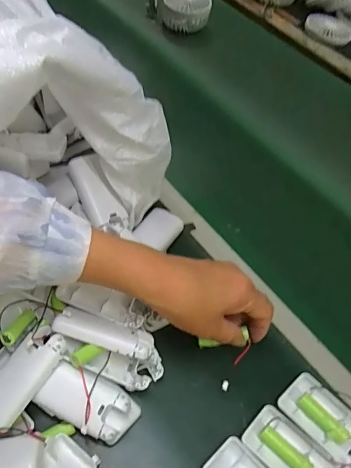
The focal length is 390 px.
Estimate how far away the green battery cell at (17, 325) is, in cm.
37.9
